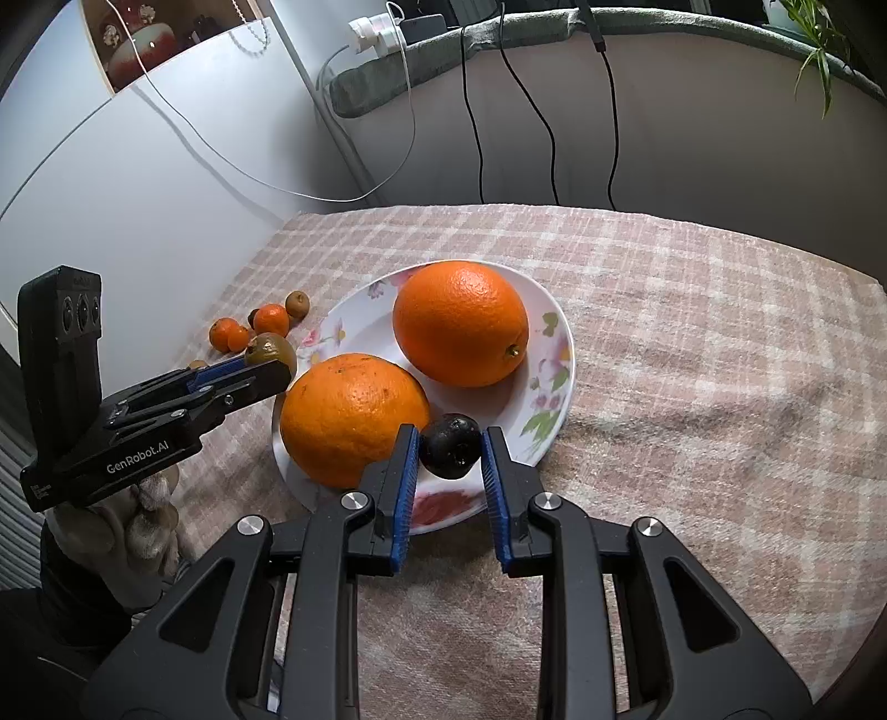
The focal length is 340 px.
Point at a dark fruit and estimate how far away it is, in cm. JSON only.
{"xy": [450, 446], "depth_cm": 11.7}
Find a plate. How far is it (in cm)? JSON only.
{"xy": [556, 354], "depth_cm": 16.1}
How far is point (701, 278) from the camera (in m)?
0.189
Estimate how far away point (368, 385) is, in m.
0.143
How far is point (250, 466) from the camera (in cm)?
21.3
